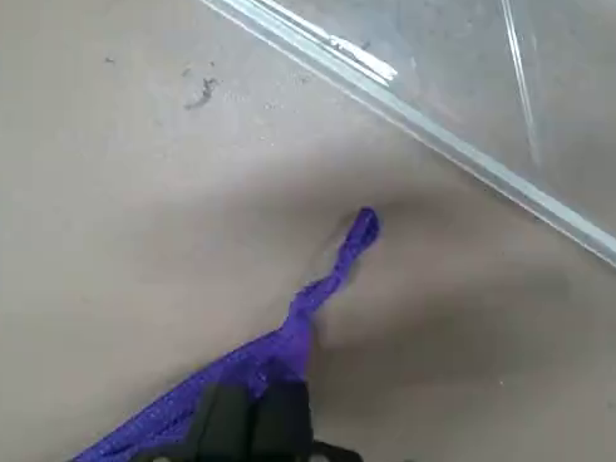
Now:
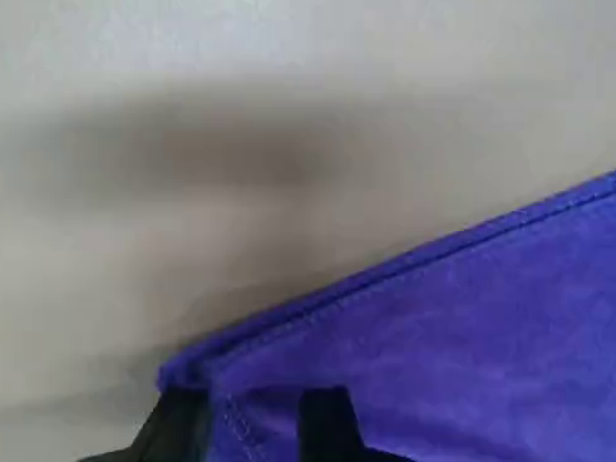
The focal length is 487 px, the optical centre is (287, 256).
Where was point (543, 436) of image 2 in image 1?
out of view
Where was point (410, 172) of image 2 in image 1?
out of view
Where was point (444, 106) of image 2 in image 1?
out of view
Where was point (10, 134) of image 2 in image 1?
out of view
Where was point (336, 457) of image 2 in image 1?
on the gripper
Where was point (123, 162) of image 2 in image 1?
out of view
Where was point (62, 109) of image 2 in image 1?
out of view
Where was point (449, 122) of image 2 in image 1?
out of view
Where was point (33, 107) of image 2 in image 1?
out of view
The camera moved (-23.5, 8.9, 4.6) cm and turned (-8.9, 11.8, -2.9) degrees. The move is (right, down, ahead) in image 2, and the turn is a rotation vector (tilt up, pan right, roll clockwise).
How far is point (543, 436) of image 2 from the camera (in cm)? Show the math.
Match in image 1: out of view, so can't triangulate
Depth ≈ 19.3 cm
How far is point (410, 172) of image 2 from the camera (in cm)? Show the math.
Match in image 1: out of view, so can't triangulate
Depth ≈ 15.3 cm
